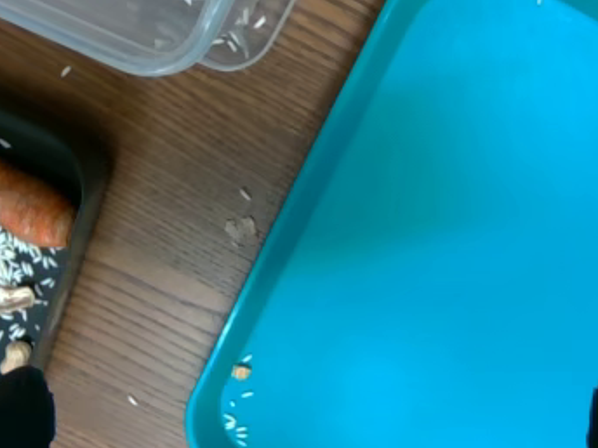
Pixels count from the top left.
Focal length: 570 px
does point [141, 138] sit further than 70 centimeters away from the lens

No.

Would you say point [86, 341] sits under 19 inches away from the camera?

Yes.

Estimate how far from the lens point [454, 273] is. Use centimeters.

27.0 centimeters.

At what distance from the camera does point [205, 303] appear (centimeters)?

29.5 centimeters.

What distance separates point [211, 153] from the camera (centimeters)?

26.8 centimeters.

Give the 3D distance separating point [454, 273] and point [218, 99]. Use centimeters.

13.9 centimeters.

